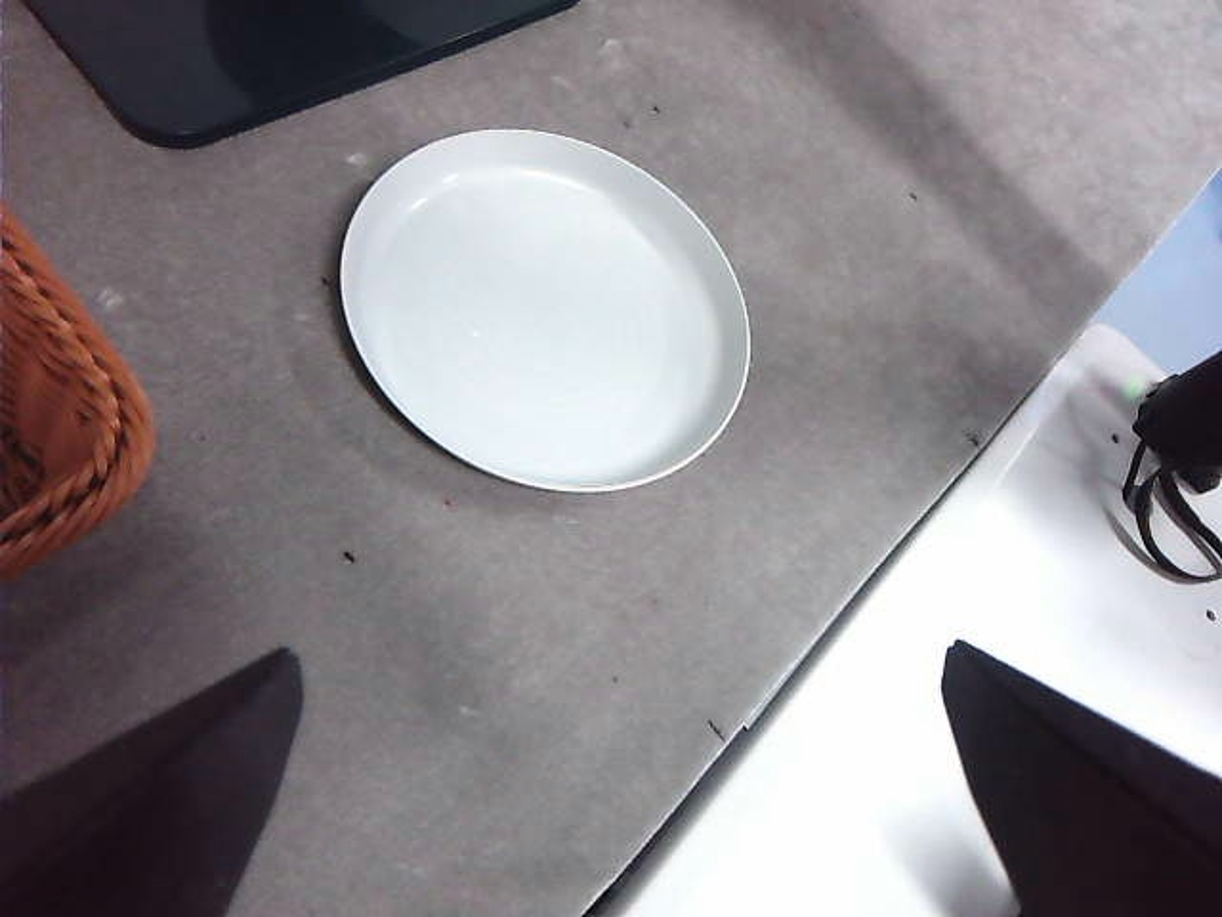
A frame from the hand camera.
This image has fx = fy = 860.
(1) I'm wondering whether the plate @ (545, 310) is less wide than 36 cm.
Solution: yep
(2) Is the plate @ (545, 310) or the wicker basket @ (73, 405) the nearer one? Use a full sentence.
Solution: Of the plate @ (545, 310) and the wicker basket @ (73, 405), the lower depth value goes to the wicker basket.
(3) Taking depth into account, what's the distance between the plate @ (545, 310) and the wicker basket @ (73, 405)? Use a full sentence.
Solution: The wicker basket @ (73, 405) lies at a distance from the plate @ (545, 310) of about 19.5 cm.
